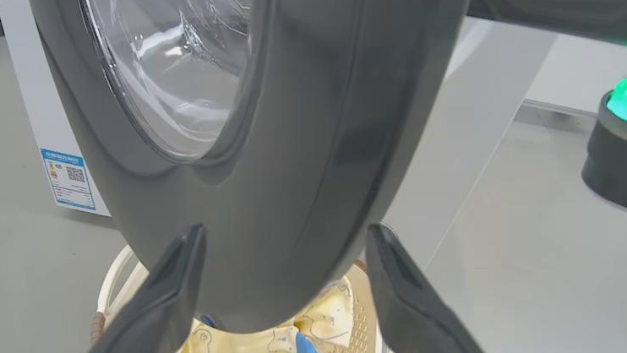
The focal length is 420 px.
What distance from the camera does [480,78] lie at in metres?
0.431

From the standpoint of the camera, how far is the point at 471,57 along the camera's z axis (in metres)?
0.418

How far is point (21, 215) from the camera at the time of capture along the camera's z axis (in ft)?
2.063

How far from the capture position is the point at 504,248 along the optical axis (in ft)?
2.554

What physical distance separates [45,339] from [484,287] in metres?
0.646

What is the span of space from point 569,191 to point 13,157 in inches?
45.41

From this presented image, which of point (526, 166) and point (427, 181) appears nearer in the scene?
point (427, 181)

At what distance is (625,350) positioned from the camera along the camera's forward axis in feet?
2.145

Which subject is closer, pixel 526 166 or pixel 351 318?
pixel 351 318

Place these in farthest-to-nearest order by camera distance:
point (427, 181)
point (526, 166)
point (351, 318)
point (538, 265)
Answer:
point (526, 166)
point (538, 265)
point (427, 181)
point (351, 318)

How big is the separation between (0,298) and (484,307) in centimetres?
69.8

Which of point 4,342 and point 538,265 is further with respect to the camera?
point 538,265

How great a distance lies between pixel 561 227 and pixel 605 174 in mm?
793

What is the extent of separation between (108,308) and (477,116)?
1.397 feet

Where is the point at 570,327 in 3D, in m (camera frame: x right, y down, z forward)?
(0.399, 0.235, 0.667)

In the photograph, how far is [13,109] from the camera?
0.836 m

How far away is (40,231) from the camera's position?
2.010ft

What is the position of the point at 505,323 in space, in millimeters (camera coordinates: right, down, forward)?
(290, 224, 648)

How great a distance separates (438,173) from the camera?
510mm

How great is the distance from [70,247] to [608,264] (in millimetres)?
935

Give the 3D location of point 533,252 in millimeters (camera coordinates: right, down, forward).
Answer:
(401, 139, 787)

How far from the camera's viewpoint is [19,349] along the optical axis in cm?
47.7

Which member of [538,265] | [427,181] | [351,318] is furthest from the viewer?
[538,265]
